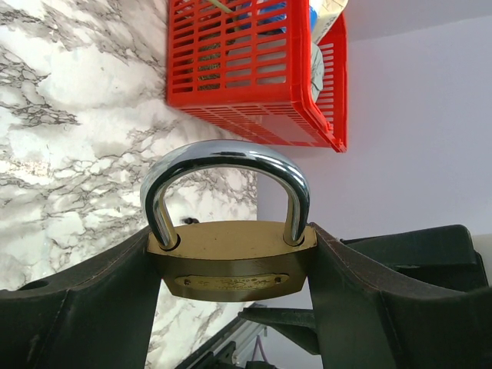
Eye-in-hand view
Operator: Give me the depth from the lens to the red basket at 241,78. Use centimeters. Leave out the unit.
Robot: 40.8
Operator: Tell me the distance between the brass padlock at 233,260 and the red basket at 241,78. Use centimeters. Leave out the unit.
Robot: 34.6
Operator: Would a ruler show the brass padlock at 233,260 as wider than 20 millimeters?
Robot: yes
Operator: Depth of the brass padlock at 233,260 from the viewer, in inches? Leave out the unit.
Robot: 4.3
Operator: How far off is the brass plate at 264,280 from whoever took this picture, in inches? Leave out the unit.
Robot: 4.6
